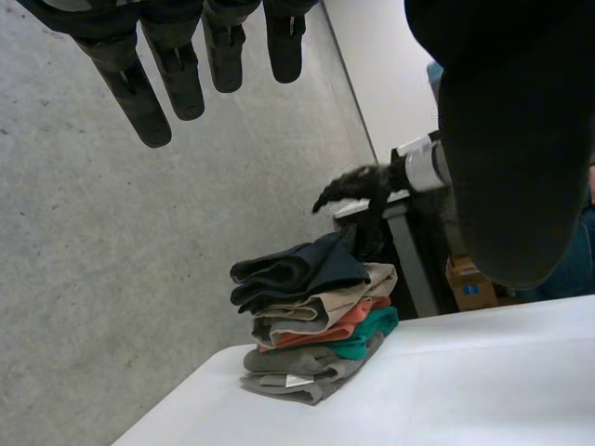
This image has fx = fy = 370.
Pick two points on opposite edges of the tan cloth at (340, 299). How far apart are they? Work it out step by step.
True size: about 27.9 cm
Edges: (254, 338), (396, 275)
Size in the image = sqrt((396 - 254)^2 + (338 - 275)^2) = 155 px
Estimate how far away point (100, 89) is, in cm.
84.3
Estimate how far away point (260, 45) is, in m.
1.607
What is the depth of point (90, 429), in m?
0.638
